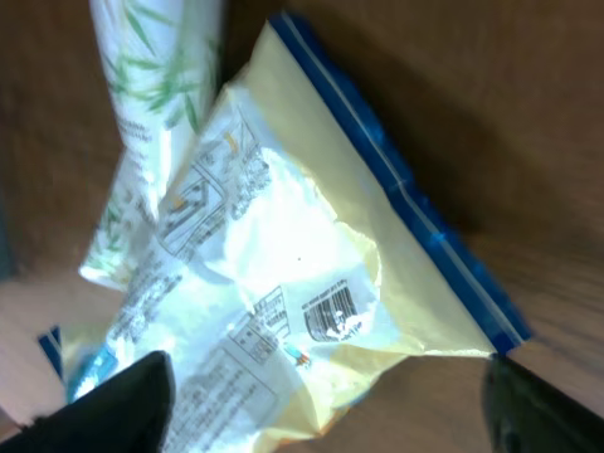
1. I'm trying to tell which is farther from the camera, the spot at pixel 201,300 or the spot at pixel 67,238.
The spot at pixel 67,238.
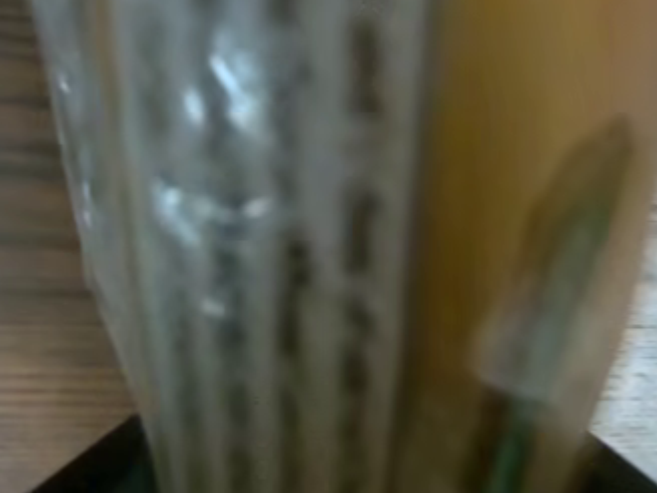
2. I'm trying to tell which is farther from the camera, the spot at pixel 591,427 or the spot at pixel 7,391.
The spot at pixel 591,427.
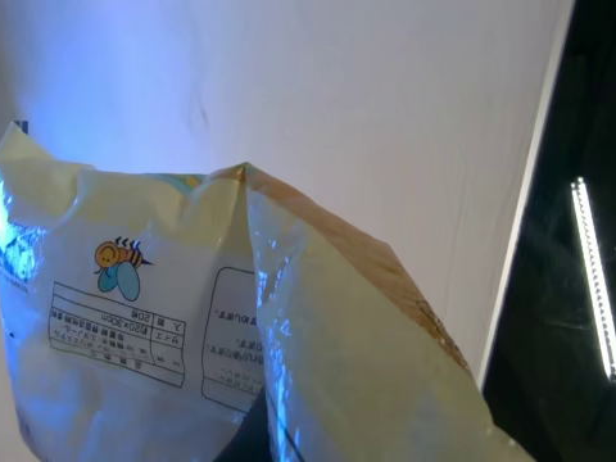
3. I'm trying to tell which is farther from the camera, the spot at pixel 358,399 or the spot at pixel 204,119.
The spot at pixel 204,119.
